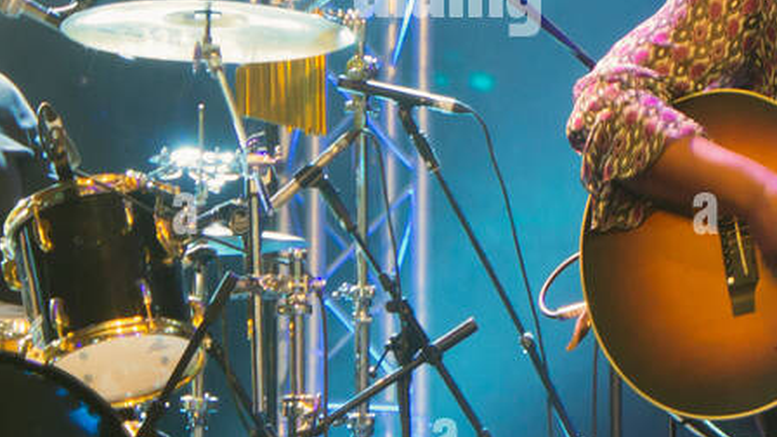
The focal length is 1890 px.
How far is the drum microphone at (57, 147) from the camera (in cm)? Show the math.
Edges: (39, 104), (71, 181)
Real size across the view ≈ 22.9 cm
Size in the image = √((71 − 39)² + (181 − 104)²) = 83 px
Distance = focal length × real size / size in the image = 1890 × 22.9 / 83 = 521.5 cm
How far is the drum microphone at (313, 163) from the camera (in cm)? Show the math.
Edges: (267, 210), (363, 123)
Real size across the view ≈ 34.4 cm
Size in the image = √((363 − 267)² + (210 − 123)²) = 130 px
Distance = focal length × real size / size in the image = 1890 × 34.4 / 130 = 500.1 cm
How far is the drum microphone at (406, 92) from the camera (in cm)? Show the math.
Edges: (338, 77), (471, 113)
Real size across the view ≈ 36.6 cm
Size in the image = √((471 − 338)² + (113 − 77)²) = 138 px
Distance = focal length × real size / size in the image = 1890 × 36.6 / 138 = 501.3 cm
